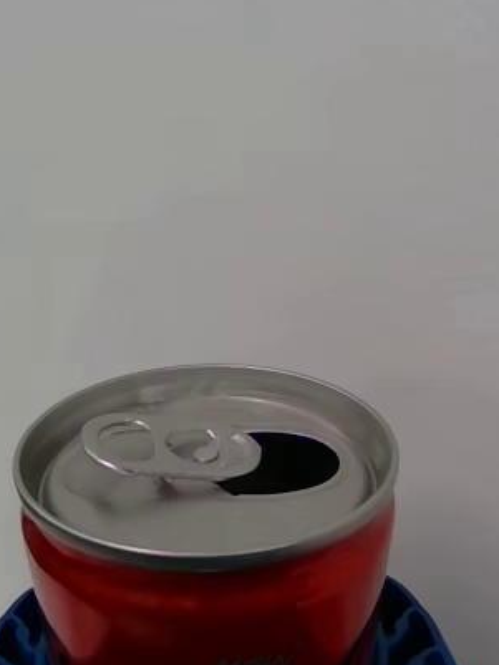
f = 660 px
Which lies at the greater depth: point column 400, row 17 or point column 32, row 209? Answer in JSON.
Answer:
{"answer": "point column 32, row 209"}
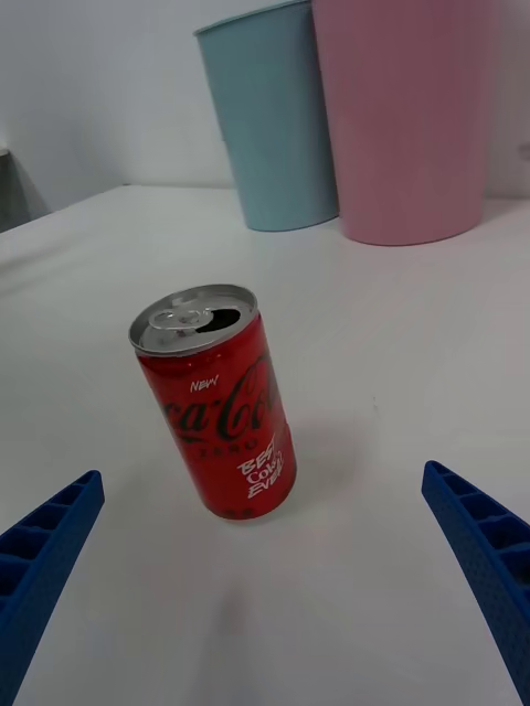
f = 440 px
Which lies at the greater depth: point column 396, row 125 or point column 240, row 412? Answer in JSON.
Answer:
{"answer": "point column 396, row 125"}
